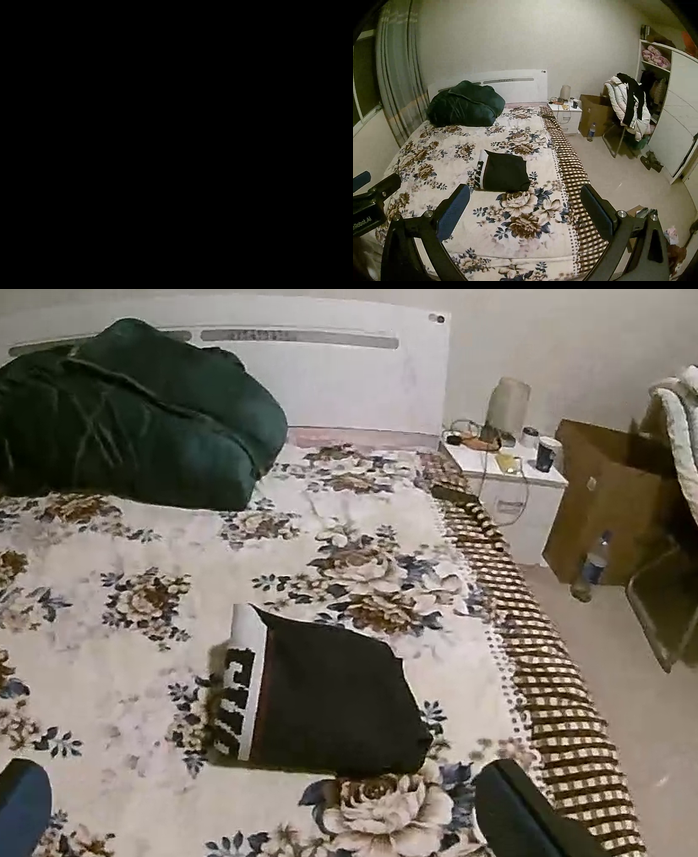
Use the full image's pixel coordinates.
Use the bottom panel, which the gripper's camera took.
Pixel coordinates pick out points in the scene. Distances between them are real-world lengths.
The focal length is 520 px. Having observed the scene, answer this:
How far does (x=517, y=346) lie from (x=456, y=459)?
1.936ft

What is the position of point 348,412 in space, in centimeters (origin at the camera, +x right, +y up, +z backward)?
(1.1, 59.3, -187.4)

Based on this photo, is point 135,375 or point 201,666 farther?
point 135,375

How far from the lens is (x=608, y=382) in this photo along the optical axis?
202.1 centimetres

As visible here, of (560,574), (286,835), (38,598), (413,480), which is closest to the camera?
(286,835)

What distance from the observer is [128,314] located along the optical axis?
5.131 feet

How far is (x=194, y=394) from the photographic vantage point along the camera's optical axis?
4.520ft

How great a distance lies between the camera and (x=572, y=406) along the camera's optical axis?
2075 millimetres

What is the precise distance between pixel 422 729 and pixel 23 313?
6.257 ft

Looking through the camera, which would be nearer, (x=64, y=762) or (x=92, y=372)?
(x=64, y=762)

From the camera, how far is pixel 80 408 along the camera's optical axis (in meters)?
1.199

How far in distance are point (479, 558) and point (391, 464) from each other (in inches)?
21.04

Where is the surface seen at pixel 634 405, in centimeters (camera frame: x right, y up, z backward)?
(137.5, 79.0, -210.5)

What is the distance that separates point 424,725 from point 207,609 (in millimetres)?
489

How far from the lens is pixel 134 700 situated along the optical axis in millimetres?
787

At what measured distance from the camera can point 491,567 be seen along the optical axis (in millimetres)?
1242

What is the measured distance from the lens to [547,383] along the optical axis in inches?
78.38
